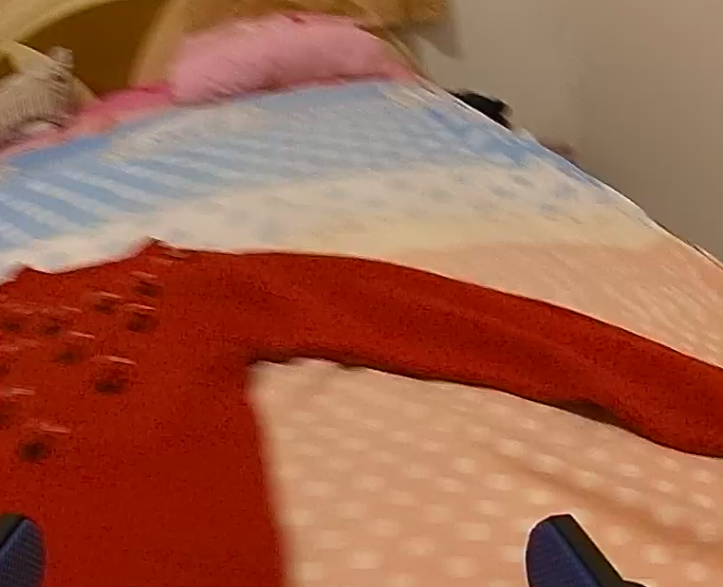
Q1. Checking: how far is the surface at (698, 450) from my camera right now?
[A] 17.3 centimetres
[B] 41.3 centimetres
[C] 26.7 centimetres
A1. C

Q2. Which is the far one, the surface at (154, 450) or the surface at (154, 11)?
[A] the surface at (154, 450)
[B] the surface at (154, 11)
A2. B

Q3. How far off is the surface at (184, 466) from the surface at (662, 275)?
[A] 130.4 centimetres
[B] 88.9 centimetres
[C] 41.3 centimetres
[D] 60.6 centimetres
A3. C

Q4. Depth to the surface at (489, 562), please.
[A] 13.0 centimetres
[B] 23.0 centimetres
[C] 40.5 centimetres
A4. B

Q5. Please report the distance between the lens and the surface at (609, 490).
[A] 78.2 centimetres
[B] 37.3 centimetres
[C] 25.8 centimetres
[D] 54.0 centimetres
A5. C

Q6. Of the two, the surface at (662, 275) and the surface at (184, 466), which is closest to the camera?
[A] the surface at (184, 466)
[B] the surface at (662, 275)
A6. A

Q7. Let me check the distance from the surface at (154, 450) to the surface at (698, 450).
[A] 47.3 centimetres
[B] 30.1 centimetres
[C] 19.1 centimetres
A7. B

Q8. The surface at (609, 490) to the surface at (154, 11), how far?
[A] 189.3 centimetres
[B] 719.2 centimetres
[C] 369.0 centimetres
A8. A

